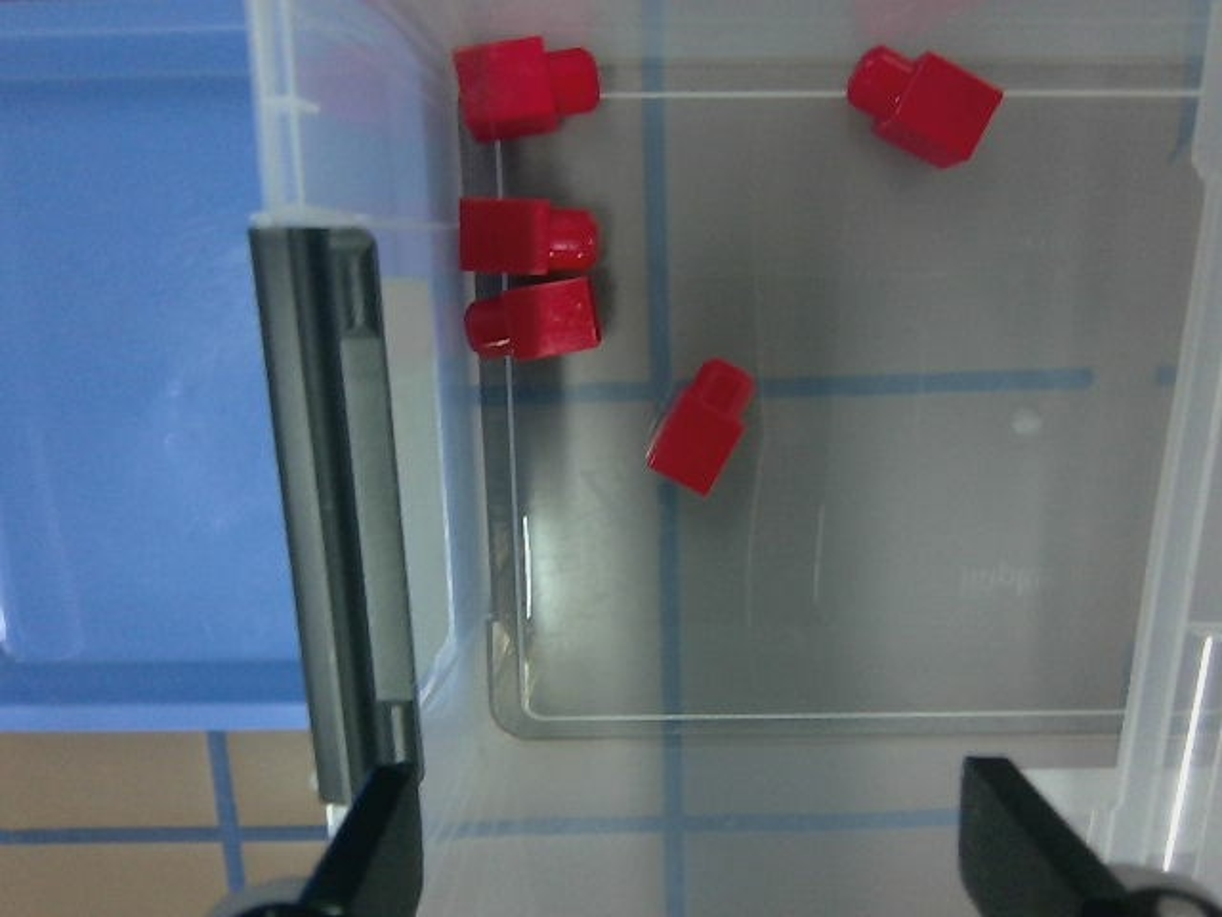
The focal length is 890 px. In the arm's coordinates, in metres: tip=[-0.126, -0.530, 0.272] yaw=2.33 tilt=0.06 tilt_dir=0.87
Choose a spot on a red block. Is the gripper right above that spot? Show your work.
Red block: pixel (524, 88)
Spot straight below the gripper: (641, 486)
Offset right in the image ≈ -0.046 m
Offset up in the image ≈ 0.171 m
Image right, in the arm's axes = (cos(yaw), sin(yaw)) = (cos(2.33), sin(2.33)) = (-0.688, 0.725)
Image up, in the arm's axes = (-sin(yaw), cos(yaw)) = (-0.725, -0.688)
Move = offset right × image right + offset up × image up = -0.046 × (-0.688, 0.725) + 0.171 × (-0.725, -0.688) = (-0.092, -0.151) m
Goal = tip + move = (-0.126, -0.530) + (-0.092, -0.151) = (-0.218, -0.681) m
Distance to move = √((-0.092)² + (-0.151)²) = 0.177 m
Lined up (within 0.02 m)? 0.177 ≥ 0.02, so no
